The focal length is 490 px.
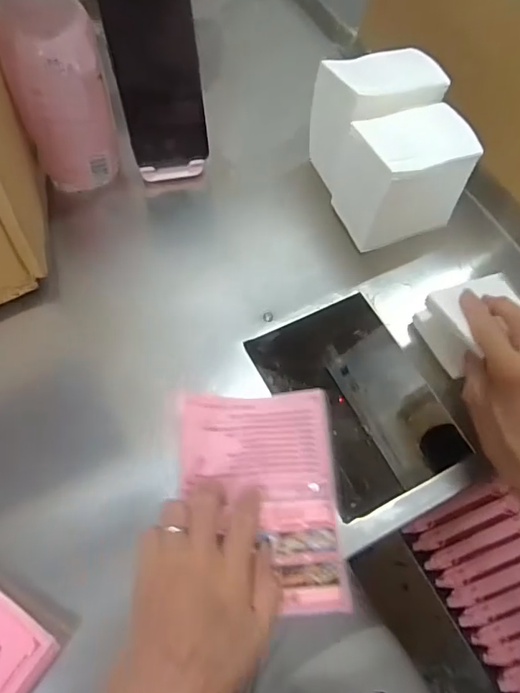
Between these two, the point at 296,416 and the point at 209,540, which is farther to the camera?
the point at 296,416

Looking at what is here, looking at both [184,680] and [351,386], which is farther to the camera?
[351,386]

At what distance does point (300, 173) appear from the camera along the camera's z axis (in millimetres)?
533

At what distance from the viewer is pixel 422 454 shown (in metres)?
0.538

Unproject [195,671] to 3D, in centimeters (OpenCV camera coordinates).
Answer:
(-3.7, 18.5, 28.0)

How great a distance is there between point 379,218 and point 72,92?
281mm

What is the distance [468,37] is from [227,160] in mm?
251

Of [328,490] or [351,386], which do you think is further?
[351,386]

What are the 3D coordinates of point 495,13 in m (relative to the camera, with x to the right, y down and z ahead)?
(0.196, -0.277, 0.410)

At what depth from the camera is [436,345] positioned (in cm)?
42.9

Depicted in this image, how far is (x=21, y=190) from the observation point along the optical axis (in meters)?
0.403

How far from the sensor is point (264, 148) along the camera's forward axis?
54.5cm

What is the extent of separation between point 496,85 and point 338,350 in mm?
309

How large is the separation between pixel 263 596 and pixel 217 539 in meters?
0.046

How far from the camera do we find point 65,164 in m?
0.476

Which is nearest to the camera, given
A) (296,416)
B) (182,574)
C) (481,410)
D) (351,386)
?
(182,574)

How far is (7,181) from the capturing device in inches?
14.54

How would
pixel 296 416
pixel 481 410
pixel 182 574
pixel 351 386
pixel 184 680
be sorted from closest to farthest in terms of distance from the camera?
pixel 184 680
pixel 182 574
pixel 481 410
pixel 296 416
pixel 351 386

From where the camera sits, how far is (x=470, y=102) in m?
0.452

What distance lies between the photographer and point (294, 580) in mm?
340

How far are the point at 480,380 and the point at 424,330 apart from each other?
0.257 feet

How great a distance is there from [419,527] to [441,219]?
0.972 feet

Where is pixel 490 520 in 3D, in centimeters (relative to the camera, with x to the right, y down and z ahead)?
(20.3, 15.3, 43.1)
